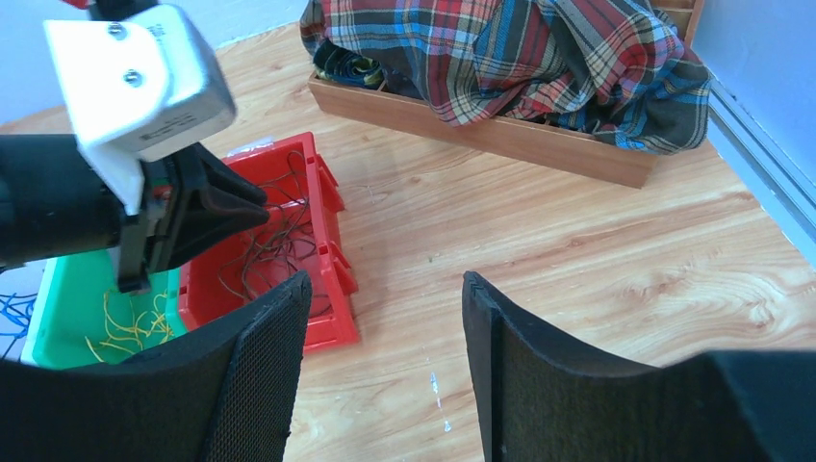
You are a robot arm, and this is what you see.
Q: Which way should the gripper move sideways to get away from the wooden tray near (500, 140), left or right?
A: left
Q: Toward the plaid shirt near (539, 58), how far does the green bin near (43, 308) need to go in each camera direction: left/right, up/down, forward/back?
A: 39.4 cm to the right / 19.4 cm up / 1.9 cm back
